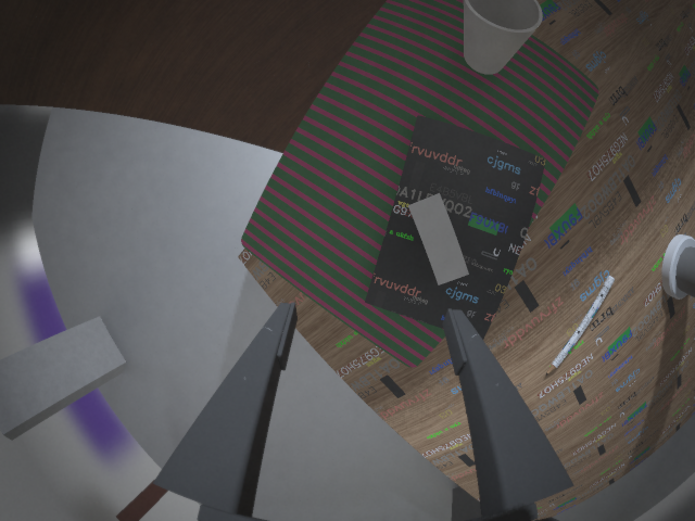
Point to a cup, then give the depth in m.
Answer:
(494, 39), 0.148 m

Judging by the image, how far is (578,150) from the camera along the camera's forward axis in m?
0.210

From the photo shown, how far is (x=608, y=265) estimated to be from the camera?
0.725ft

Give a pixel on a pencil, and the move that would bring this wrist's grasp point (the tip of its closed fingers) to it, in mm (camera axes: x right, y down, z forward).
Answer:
[582, 323], offset (272, 51, 108)

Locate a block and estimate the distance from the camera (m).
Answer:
(439, 239), 0.242 m

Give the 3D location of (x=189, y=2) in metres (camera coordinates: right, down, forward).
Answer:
(-0.243, -0.397, 0.232)

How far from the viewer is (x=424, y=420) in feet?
1.073

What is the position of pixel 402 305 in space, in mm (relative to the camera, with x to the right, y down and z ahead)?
(59, 49, 287)

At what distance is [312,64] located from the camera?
0.585 meters

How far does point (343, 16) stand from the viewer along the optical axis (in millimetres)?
475

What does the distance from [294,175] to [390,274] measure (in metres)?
0.158

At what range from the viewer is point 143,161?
123.4 centimetres

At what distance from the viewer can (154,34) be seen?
240 mm

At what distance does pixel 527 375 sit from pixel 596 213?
21.6 centimetres

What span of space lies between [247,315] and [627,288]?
130.9 centimetres

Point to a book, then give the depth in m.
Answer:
[480, 217], 0.247 m

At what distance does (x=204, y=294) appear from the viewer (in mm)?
1261

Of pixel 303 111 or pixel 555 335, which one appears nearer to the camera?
pixel 555 335

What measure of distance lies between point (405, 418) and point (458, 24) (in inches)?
20.21

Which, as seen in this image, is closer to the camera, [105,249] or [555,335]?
[555,335]

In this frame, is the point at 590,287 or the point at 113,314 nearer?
the point at 590,287
